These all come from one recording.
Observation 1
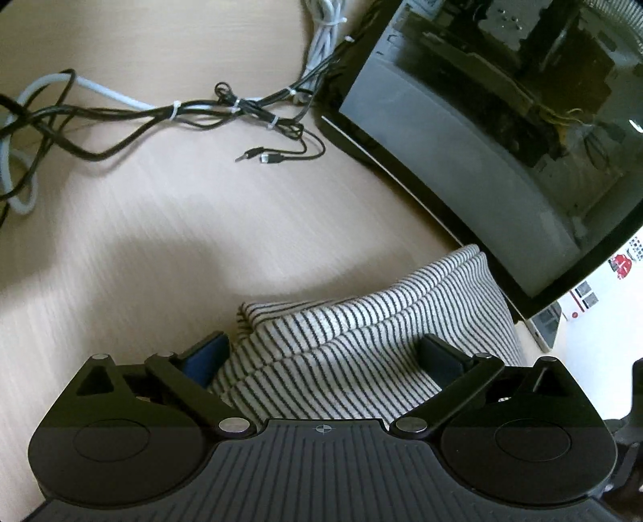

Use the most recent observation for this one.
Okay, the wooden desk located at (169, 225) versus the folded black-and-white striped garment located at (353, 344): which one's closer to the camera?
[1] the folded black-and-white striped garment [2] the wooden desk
[1]
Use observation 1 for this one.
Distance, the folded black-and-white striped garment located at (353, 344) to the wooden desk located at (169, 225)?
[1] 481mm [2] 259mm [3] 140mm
[3]
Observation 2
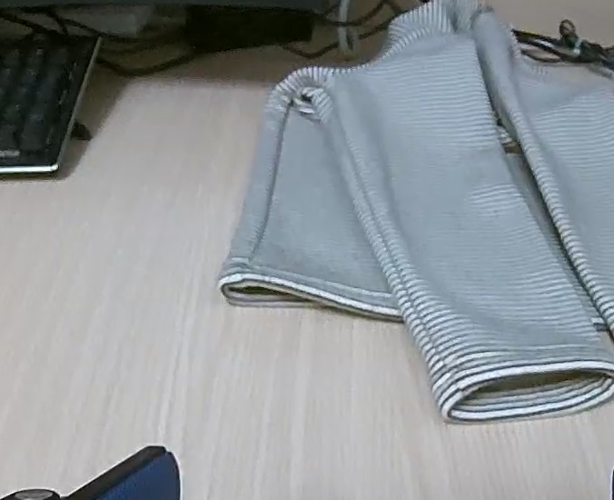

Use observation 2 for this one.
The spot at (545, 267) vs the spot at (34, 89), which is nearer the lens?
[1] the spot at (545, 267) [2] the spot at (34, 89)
[1]
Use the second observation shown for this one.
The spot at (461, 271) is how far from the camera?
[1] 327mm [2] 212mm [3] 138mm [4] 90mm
[1]
